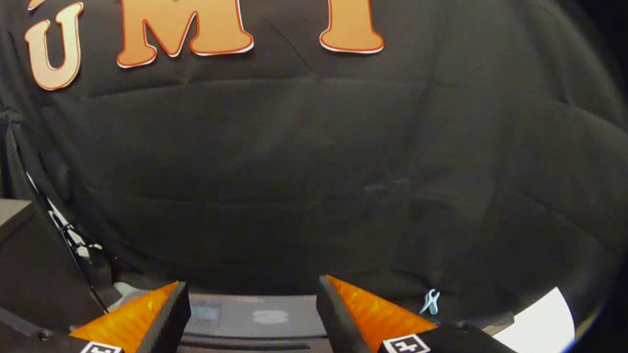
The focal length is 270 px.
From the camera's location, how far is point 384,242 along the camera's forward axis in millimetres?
873

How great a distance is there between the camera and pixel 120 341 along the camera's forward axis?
2.43 inches

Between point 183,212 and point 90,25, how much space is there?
747mm

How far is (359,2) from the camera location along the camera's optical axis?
0.52m

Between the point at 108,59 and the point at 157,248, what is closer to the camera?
the point at 108,59

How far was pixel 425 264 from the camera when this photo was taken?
93.6 centimetres

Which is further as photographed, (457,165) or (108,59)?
(457,165)

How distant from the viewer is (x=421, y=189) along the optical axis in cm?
78.7

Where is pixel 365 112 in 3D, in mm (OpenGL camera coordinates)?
(138, 185, -659)

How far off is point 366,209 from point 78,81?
98.7cm

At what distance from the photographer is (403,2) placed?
20.89 inches

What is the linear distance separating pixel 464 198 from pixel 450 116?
0.32 metres

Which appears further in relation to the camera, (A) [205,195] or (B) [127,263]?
(B) [127,263]

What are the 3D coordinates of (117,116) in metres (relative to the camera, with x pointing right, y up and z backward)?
(-0.535, 0.197, -0.573)

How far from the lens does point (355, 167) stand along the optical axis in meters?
0.73

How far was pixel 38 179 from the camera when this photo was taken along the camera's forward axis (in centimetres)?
58.1

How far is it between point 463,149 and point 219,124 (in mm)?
727
